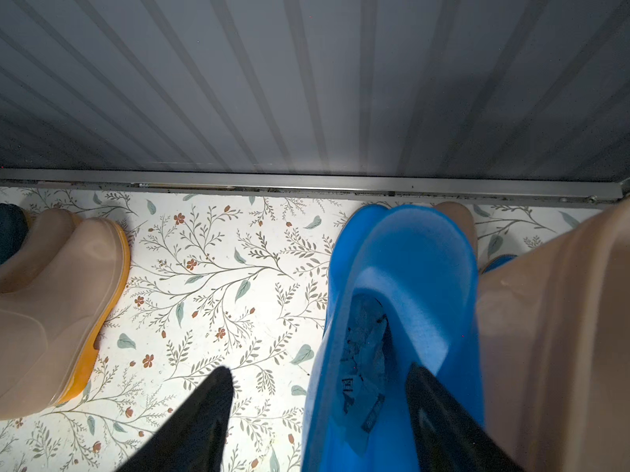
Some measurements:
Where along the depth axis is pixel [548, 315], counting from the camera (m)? It's 0.088 m away.
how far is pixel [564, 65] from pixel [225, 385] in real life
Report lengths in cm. About 32.0 cm.
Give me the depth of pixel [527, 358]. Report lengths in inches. It's 3.5 in away.
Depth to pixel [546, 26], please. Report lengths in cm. Approximately 18.6 cm.
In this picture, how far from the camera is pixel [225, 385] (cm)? Pixel [225, 385] sits about 9.1 cm away.
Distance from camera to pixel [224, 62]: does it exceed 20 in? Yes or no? No
